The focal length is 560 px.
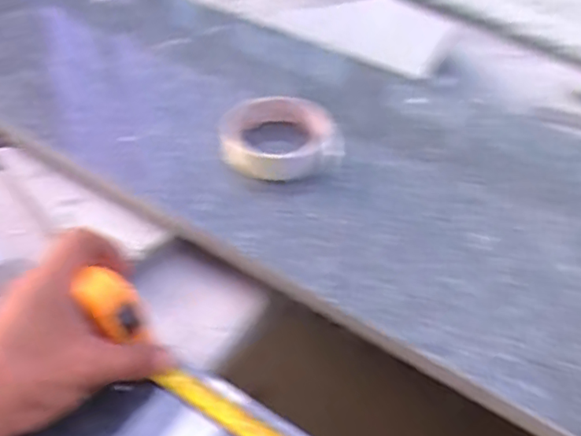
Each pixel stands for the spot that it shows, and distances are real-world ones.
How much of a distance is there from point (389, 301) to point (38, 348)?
21.5 cm

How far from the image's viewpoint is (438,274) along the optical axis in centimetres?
39.3

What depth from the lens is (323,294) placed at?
1.244 ft

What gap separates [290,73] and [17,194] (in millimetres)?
272

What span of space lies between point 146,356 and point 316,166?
0.651ft

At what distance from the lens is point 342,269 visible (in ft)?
1.297

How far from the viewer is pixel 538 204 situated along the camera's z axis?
1.417ft

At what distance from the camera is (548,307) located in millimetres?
370

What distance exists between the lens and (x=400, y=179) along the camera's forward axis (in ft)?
1.488

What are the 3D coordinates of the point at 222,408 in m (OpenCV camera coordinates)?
(-0.042, 0.117, 0.345)

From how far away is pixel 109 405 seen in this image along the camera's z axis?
1.119 feet

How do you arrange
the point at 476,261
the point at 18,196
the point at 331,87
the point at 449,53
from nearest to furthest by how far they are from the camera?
the point at 476,261 → the point at 18,196 → the point at 331,87 → the point at 449,53

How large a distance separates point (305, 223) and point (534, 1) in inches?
21.39

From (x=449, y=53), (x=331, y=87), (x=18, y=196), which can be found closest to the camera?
(x=18, y=196)

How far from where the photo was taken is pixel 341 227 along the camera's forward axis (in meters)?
0.421

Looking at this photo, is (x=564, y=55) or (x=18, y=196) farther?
(x=564, y=55)

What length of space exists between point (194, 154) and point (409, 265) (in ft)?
0.648

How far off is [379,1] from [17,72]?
413mm

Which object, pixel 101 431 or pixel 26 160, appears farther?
pixel 26 160

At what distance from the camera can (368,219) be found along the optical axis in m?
0.425

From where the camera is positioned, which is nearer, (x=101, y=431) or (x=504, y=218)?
(x=101, y=431)

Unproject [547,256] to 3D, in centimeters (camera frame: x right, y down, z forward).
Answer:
(18.2, 2.7, 39.9)

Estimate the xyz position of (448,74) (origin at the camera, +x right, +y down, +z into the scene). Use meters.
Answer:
(0.170, -0.155, 0.607)
